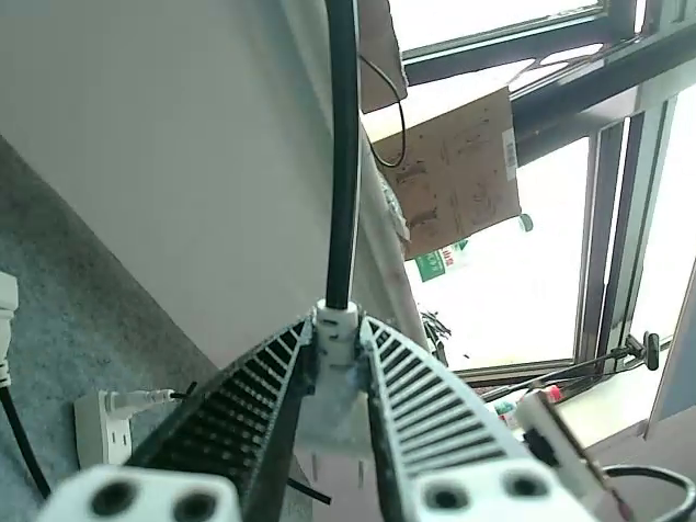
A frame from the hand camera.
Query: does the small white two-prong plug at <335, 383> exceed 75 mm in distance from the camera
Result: Yep
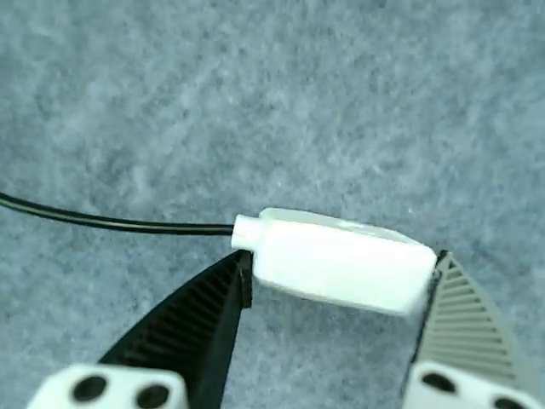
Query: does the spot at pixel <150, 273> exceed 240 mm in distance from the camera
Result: Nope
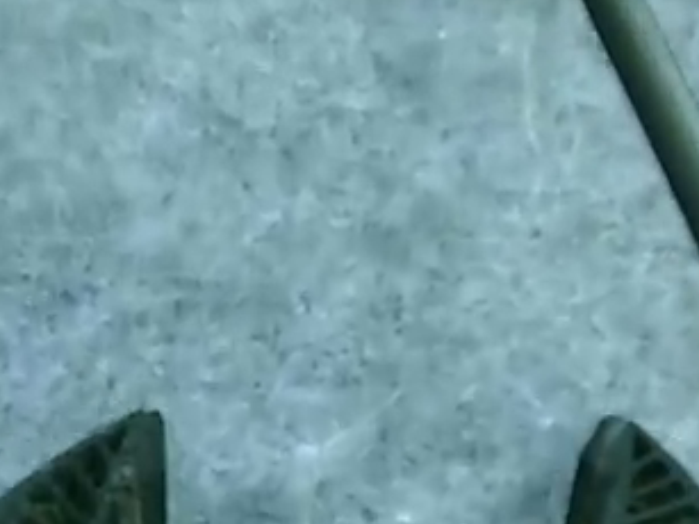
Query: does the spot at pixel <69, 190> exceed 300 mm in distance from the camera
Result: Nope
